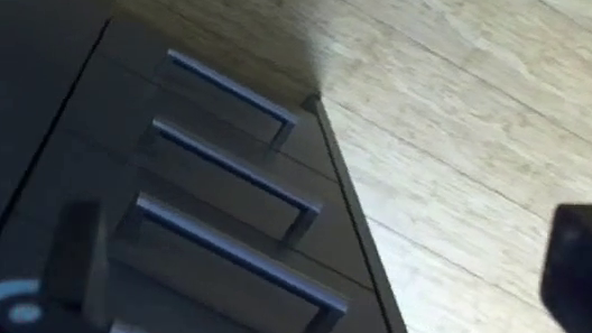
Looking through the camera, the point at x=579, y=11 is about 1.29 metres away.
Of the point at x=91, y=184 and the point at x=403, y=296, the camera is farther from the point at x=403, y=296.
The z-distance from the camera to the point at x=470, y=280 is 1.46 metres.
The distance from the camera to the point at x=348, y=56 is 1.28 metres.
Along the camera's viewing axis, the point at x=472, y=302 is 1.48 metres out.
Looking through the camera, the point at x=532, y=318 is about 1.50 metres away.
